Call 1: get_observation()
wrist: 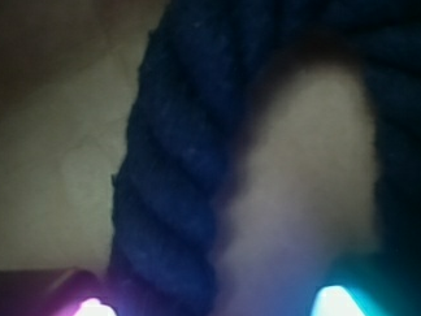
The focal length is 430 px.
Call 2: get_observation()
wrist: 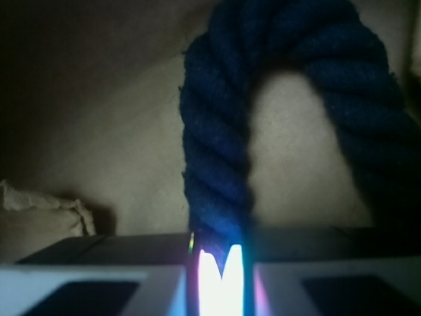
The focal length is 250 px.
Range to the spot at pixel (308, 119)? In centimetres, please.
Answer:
Approx. 7.2 cm.
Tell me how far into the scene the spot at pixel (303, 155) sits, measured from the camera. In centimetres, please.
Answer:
Approx. 7.2 cm.
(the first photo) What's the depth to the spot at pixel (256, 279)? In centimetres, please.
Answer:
Approx. 7.1 cm.
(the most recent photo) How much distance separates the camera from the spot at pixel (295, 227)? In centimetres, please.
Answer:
Approx. 7.1 cm.
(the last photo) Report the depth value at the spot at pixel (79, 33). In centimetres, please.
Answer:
Approx. 7.3 cm.
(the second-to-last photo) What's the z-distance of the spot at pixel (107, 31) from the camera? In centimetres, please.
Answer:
Approx. 7.0 cm.
